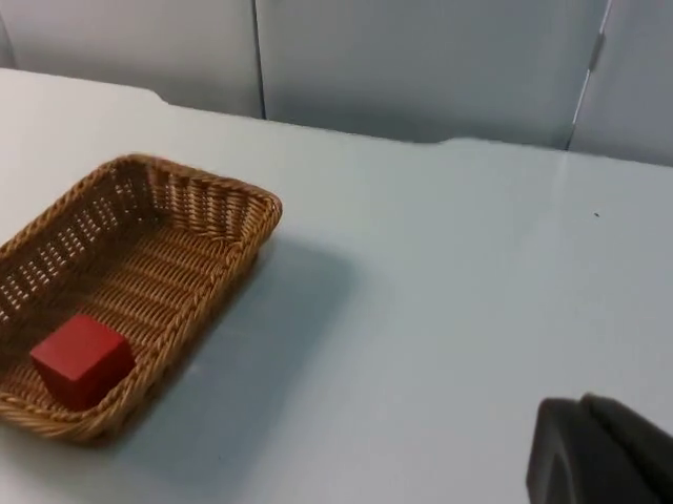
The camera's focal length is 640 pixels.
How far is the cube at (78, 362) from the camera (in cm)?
47.8
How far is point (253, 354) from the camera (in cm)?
55.5
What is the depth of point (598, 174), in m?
0.75
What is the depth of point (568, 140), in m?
0.80
